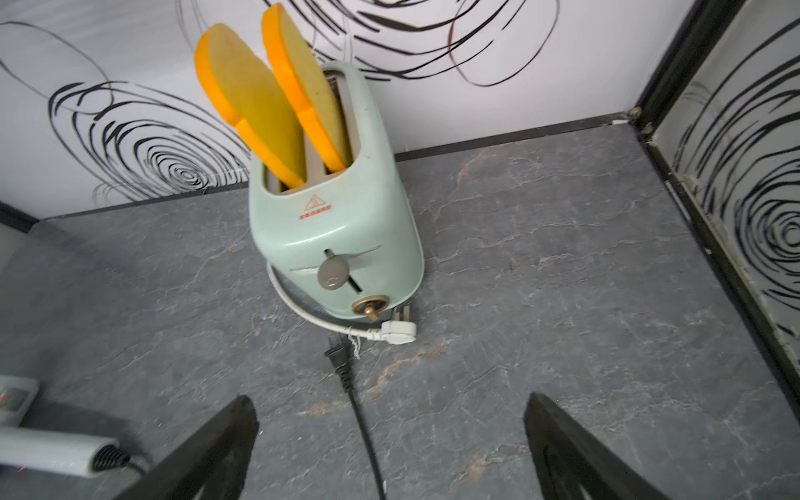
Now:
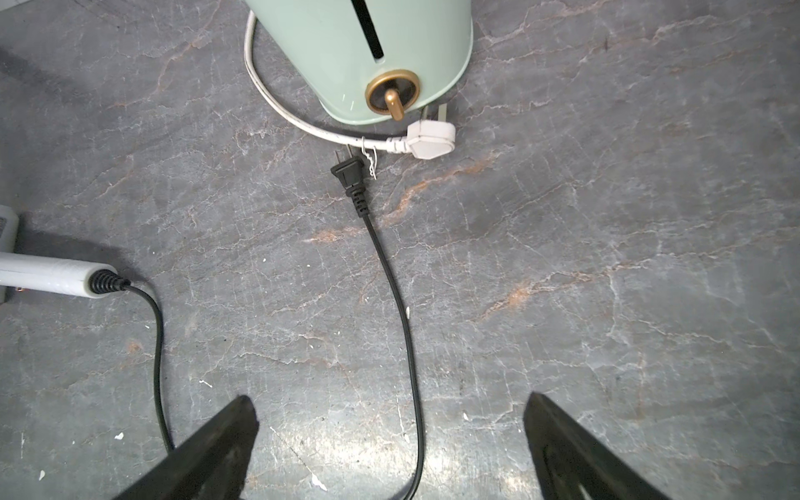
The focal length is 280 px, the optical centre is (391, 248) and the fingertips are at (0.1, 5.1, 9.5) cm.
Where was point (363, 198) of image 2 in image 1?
[349, 376]
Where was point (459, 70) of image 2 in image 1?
[415, 286]
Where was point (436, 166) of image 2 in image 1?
[404, 349]
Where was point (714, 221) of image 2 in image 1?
[606, 398]
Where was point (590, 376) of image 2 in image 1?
out of view
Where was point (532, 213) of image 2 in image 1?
[477, 390]
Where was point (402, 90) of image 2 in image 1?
[376, 304]
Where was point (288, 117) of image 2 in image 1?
[294, 308]
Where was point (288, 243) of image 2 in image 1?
[283, 416]
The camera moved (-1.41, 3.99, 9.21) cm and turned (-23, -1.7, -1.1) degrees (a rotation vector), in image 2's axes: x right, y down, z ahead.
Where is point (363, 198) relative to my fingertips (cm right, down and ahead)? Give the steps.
Same point in image 1: (349, 376)
Lens distortion: small, but non-square pixels can throw off triangulation
Depth by eye: about 23.8 cm
Right of the camera: about -2.4 cm
Down from the camera: about -4.0 cm
From the fingertips = (right, down, depth) - fingertips = (-2.4, -4.0, 23.8) - (0.1, 5.1, 9.5) = (-2.5, -9.1, 14.3) cm
Would the fingertips close on that exact spot? no
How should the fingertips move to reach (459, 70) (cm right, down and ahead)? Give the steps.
Same point in image 1: (415, 286)
Lens distortion: small, but non-square pixels can throw off triangulation
Depth by eye: about 21.2 cm
Right of the camera: about 5.1 cm
Down from the camera: about -12.6 cm
From the fingertips = (right, down, depth) - fingertips = (5.1, -12.6, 21.2) - (0.1, 5.1, 9.5) = (5.0, -17.7, 11.7) cm
Would the fingertips close on that exact spot? no
